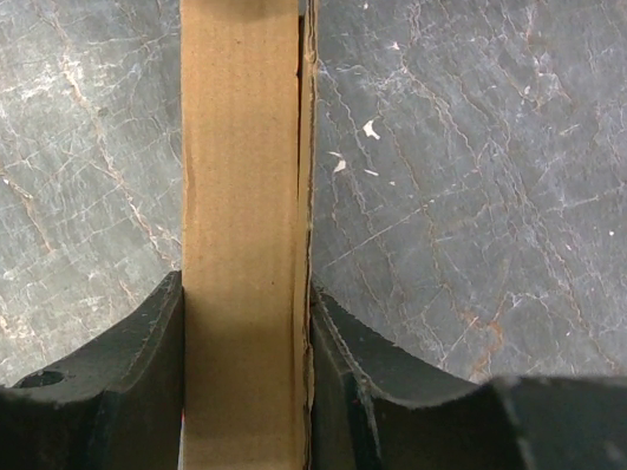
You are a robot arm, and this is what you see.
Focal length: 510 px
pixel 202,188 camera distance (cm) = 12.7
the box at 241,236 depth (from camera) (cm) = 12.8
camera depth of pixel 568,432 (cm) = 3.4
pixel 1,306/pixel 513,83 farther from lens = pixel 513,83
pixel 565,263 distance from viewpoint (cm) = 31.1
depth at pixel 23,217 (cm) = 24.2
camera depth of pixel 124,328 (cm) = 9.6
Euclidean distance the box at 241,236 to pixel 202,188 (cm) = 1.6
